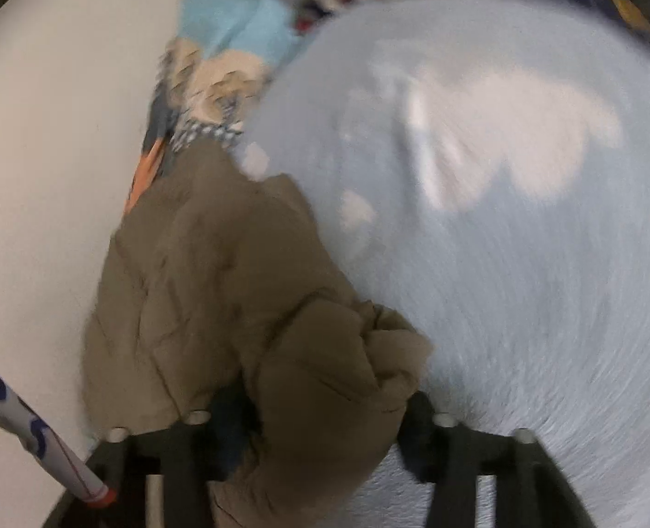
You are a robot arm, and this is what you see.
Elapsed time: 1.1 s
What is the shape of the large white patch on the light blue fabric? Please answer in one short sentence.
The large white patch has an irregular, cloud-like shape with scalloped edges.

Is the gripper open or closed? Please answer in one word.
Open

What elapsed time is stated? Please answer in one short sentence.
The stated elapsed time is 1.1 s.

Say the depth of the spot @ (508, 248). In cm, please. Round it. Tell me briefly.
Somewhere near 10 cm.

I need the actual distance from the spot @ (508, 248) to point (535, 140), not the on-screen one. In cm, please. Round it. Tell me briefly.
It's about 6 cm.

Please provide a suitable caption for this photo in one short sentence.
A crumpled brown cloth lies at a gripper's jaws beside a light blue, fuzzy fabric item.

